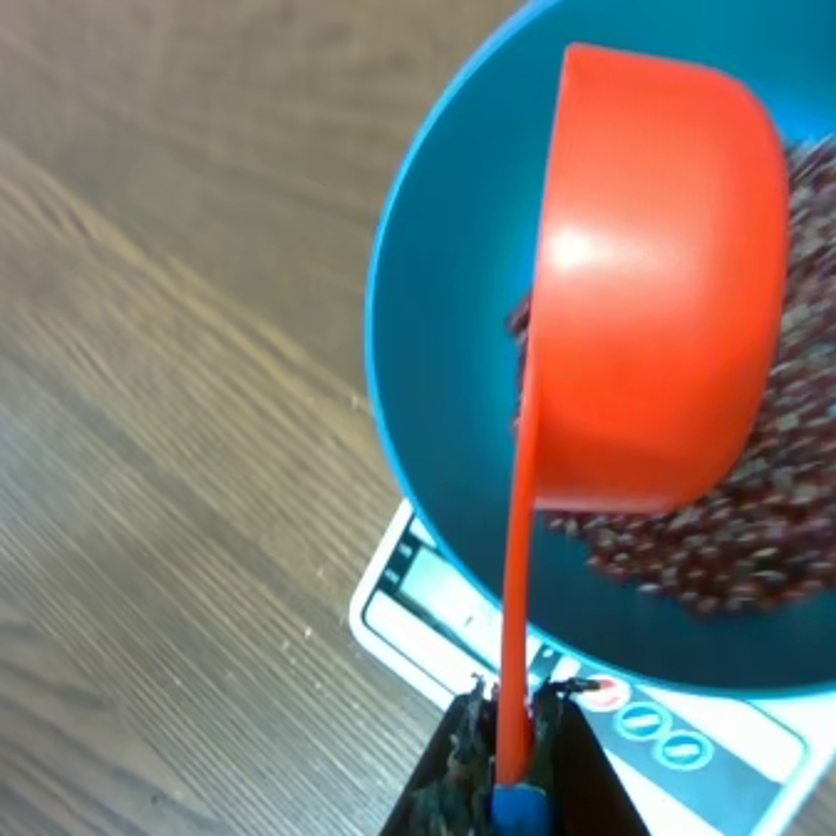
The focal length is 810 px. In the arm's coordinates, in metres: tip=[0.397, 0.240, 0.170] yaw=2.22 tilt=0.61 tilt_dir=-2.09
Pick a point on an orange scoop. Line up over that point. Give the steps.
Orange scoop: pixel (661, 226)
Going straight down, the gripper lands at: (634, 656)
Gap right in the picture ≈ 0.017 m
Gap up in the picture ≈ 0.055 m
Picture right, in the arm's axes = (cos(yaw), sin(yaw)) = (cos(2.22), sin(2.22)) = (-0.605, 0.797)
Picture up, in the arm's axes = (-sin(yaw), cos(yaw)) = (-0.797, -0.605)
Move = gap right × picture right + gap up × picture up = 0.017 × (-0.605, 0.797) + 0.055 × (-0.797, -0.605) = (-0.054, -0.020) m
Goal = tip + move = (0.397, 0.240) + (-0.054, -0.020) = (0.343, 0.220) m
Length of the move = √((-0.054)² + (-0.020)²) = 0.058 m
Lined up before moving (within 0.02 m)? 0.058 ≥ 0.02, so no
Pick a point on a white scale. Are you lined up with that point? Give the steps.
White scale: pixel (723, 760)
Going straight down, the gripper lands at: (634, 656)
Gap right in the picture ≈ 0.013 m
Gap up in the picture ≈ -0.039 m
Picture right, in the arm's axes = (cos(yaw), sin(yaw)) = (cos(2.22), sin(2.22)) = (-0.605, 0.797)
Picture up, in the arm's axes = (-sin(yaw), cos(yaw)) = (-0.797, -0.605)
Move = gap right × picture right + gap up × picture up = 0.013 × (-0.605, 0.797) + (-0.039) × (-0.797, -0.605) = (0.023, 0.034) m
Goal = tip + move = (0.397, 0.240) + (0.023, 0.034) = (0.420, 0.274) m
Length of the move = √(0.023² + 0.034²) = 0.041 m
Lined up (within 0.02 m)? 0.041 ≥ 0.02, so no
